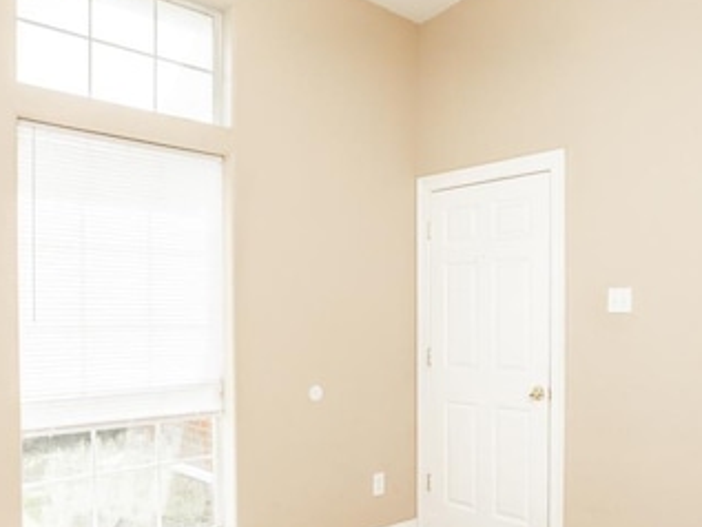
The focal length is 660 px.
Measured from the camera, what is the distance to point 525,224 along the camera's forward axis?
11.1 ft

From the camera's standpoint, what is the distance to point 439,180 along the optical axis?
382cm

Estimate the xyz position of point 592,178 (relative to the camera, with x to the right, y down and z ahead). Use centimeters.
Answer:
(116, -40, 311)

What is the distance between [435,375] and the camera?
12.4ft

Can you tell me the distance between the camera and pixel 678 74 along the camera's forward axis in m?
2.85

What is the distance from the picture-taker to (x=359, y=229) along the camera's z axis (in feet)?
12.0

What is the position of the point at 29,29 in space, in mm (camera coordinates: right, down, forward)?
(-1213, -877, 2767)

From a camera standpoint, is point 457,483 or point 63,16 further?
point 457,483

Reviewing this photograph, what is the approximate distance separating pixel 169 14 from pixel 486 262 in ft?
6.29

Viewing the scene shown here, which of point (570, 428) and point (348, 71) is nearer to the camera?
point (570, 428)

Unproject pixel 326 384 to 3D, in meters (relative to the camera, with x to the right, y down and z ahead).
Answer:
(-0.12, 0.64, 3.45)

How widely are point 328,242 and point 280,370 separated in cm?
73

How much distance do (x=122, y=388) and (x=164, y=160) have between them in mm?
994

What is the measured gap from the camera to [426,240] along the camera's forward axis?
152 inches

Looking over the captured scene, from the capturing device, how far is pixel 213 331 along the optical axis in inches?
123

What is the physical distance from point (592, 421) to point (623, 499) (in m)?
0.38

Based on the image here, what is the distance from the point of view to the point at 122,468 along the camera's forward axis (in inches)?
111

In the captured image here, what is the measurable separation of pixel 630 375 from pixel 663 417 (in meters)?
0.24

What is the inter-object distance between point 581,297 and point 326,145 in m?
1.52

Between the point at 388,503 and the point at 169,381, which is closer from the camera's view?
the point at 169,381

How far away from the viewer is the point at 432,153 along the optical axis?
3887 millimetres
